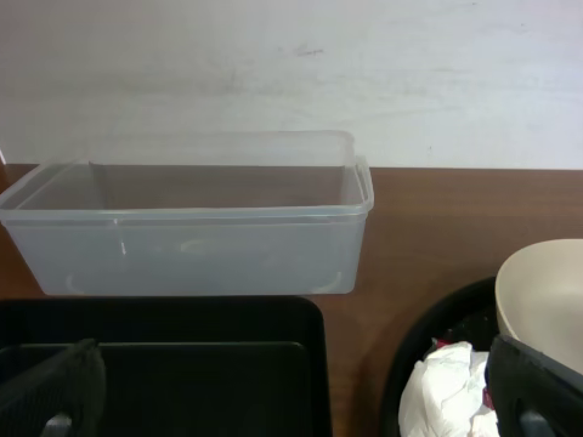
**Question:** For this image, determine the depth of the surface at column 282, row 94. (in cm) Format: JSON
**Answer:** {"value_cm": 56.6}

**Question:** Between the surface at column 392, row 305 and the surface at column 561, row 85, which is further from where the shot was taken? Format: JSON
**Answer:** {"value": "surface at column 561, row 85"}

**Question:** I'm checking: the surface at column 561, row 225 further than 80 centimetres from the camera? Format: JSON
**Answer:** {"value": false}

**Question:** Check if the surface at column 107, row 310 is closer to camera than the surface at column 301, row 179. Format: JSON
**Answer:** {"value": true}

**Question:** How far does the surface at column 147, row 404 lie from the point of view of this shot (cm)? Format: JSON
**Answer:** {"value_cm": 26.8}

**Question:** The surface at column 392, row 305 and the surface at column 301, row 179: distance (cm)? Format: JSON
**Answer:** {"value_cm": 19.3}

